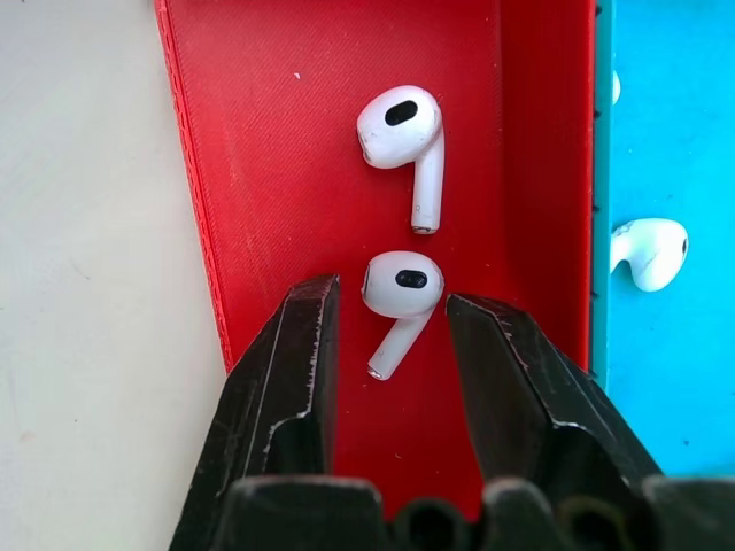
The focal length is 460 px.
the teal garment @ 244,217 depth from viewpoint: No teal garment in this image
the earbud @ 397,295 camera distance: 9.8 cm
